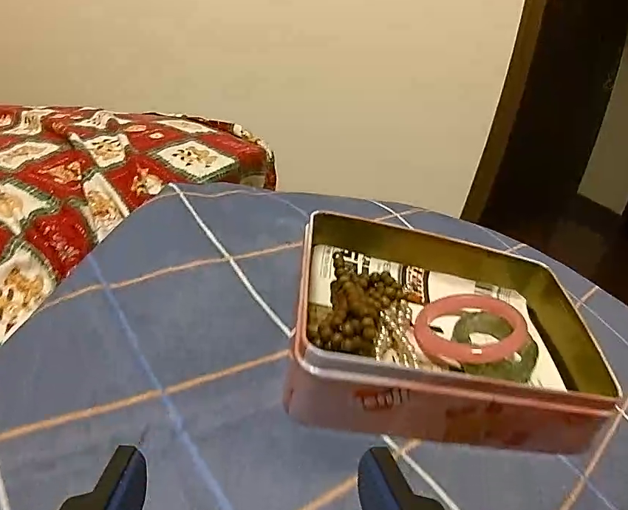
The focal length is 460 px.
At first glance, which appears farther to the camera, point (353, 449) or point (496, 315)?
point (496, 315)

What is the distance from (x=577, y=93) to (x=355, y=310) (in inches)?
119.00

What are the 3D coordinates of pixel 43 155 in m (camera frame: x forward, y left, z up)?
(0.420, 0.282, 0.119)

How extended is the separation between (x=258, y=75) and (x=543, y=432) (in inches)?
53.71

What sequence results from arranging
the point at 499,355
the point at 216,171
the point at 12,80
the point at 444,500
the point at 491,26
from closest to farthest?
1. the point at 444,500
2. the point at 499,355
3. the point at 216,171
4. the point at 491,26
5. the point at 12,80

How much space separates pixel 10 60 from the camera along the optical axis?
1.429m

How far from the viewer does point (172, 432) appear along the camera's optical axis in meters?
0.190

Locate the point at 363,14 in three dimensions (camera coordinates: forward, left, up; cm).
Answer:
(122.3, -16.8, 72.3)

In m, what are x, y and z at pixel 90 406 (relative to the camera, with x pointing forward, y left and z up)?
(0.187, 0.105, -0.069)

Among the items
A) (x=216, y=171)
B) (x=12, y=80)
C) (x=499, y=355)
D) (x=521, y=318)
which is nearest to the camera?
(x=499, y=355)

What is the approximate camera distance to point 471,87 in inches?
49.80

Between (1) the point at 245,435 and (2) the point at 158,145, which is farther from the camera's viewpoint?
(2) the point at 158,145

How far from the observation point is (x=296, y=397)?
0.689 ft

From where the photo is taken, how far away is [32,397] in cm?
17.9

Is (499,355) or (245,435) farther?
(499,355)

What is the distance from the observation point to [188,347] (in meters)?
0.237

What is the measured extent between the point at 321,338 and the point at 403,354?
5.3cm

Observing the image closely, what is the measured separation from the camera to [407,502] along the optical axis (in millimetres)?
85

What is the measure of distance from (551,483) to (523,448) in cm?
2.7

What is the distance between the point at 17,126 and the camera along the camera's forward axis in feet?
1.750

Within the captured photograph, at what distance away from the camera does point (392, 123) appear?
136.8 centimetres

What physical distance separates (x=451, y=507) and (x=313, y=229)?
7.95 inches

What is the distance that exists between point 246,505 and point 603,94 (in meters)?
3.233
